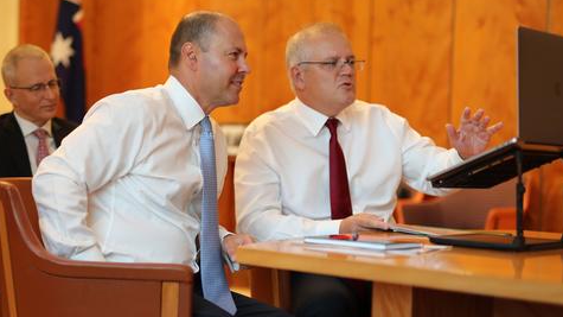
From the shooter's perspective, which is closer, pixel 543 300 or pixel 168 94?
pixel 543 300

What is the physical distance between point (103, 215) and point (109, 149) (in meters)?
0.19

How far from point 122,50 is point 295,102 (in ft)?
17.6

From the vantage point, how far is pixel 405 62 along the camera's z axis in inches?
251

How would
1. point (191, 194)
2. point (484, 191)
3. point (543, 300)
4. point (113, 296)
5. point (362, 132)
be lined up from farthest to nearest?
point (484, 191) → point (362, 132) → point (191, 194) → point (113, 296) → point (543, 300)

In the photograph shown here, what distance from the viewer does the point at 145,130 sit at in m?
2.49

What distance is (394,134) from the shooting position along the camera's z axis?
11.2ft

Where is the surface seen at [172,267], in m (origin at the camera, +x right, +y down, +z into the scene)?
(-0.25, 0.25, 2.16)

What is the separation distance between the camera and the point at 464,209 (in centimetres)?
570

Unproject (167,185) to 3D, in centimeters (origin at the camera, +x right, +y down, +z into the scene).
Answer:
(-31, 7, 254)

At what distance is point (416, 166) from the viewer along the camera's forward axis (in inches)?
134

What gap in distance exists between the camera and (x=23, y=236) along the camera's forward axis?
222 cm

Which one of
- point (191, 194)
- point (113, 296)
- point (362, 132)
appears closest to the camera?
point (113, 296)

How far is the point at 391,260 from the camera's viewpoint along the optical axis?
1905 millimetres

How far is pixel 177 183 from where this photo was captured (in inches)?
100

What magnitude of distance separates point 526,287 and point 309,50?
6.00 ft

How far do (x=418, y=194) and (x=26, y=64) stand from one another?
3244 mm

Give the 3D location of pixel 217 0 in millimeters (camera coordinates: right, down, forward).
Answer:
(-530, -1306, 7666)

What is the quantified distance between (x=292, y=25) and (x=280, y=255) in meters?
5.31

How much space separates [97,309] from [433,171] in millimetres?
1562

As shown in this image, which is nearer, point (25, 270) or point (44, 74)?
point (25, 270)

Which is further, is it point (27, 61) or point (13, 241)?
point (27, 61)

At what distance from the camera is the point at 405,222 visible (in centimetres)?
548
